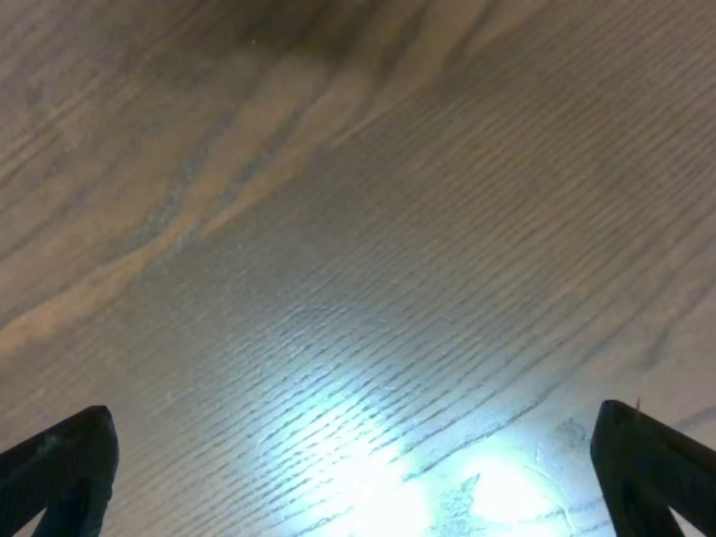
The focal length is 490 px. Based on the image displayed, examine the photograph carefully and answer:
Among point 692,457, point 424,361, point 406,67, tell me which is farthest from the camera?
point 424,361

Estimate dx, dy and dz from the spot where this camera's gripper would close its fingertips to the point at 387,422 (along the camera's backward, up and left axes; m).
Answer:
(-0.155, -0.045, -0.017)

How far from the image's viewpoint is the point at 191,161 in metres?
0.230

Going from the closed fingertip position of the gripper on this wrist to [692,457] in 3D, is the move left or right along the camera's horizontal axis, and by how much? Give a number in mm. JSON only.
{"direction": "right", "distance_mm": 51}

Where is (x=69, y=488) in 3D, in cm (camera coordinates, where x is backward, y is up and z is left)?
(-8.0, -3.7, 4.8)

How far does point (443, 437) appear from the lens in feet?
0.824

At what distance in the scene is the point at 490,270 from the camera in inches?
9.37

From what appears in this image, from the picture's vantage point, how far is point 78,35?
0.727ft

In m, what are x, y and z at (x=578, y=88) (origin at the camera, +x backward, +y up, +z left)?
(-0.225, 0.084, -0.102)

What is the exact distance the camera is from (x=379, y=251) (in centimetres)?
23.6

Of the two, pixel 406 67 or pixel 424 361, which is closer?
pixel 406 67

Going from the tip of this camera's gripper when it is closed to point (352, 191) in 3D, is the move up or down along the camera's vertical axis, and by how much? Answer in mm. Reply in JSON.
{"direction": "up", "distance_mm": 71}

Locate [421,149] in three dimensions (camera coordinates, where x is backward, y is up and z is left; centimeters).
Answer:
(-22.9, 5.6, -3.0)

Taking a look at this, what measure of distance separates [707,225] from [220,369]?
0.250 m

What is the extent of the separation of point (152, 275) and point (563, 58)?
0.726 feet

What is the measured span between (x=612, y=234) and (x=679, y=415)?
10.2 centimetres

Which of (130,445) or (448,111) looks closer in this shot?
(448,111)

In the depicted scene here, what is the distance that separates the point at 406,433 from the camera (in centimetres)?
25.1

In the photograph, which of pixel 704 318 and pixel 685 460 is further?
pixel 704 318

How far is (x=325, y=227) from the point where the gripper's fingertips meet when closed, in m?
0.151

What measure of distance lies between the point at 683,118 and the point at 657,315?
0.312 ft

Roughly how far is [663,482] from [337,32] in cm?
21.2

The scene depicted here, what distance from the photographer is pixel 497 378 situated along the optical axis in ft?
0.808

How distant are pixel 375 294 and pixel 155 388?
0.123 meters

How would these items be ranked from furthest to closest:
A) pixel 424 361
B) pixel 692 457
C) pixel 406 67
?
1. pixel 424 361
2. pixel 406 67
3. pixel 692 457

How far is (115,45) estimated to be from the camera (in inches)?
8.76

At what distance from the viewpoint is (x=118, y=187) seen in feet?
0.761
